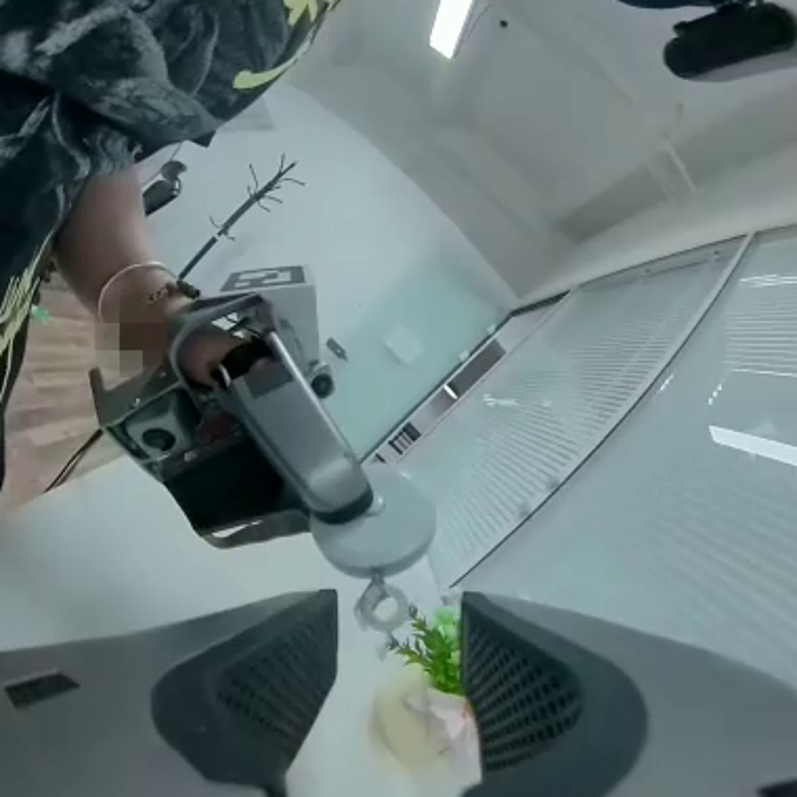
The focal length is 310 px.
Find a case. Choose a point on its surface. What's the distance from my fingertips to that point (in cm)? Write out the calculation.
Where the fingertips would meet: at (379, 586), depth ≈ 10.7 cm
Case: at (372, 525), depth ≈ 12.3 cm
Ahead = object depth - fingertip depth = 12.3 - 10.7 = 1.6 cm
Right of the fingertips ≈ -0.4 cm
Down from the fingertips ≈ -1.8 cm
Distance = sqrt(ahead^2 + right^2 + down^2) = sqrt(1.6^2 + (-0.4)^2 + (-1.8)^2) = 2.4 cm
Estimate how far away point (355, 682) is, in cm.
29.6
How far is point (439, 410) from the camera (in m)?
2.555
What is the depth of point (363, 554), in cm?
11.6
